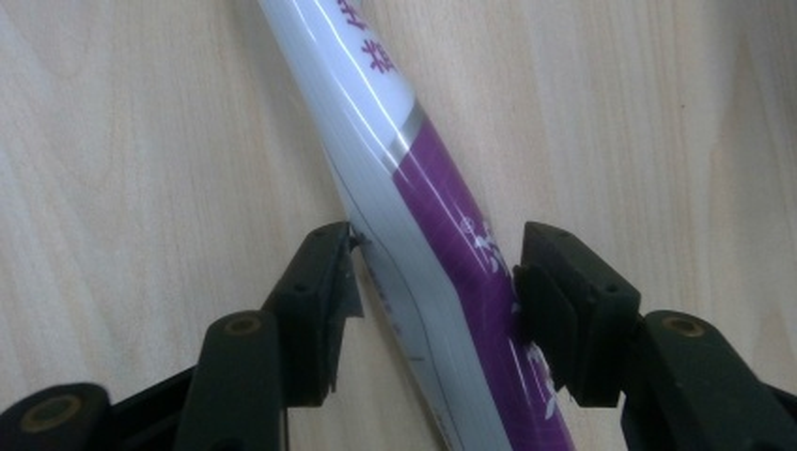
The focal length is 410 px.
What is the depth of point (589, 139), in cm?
12.1
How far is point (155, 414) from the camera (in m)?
0.06
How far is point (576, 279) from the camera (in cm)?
7.2
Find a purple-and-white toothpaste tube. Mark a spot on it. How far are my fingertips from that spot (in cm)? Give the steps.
Where the fingertips would meet: at (429, 256), depth ≈ 11.2 cm
Purple-and-white toothpaste tube: at (438, 269), depth ≈ 8.7 cm
Forward = object depth - fingertip depth = 8.7 - 11.2 = -2.5 cm
Right of the fingertips ≈ 0.0 cm
Down from the fingertips ≈ 0.1 cm
Total distance = √(forward² + right² + down²) = √((-2.5)² + 0.0² + 0.1²) = 2.5 cm
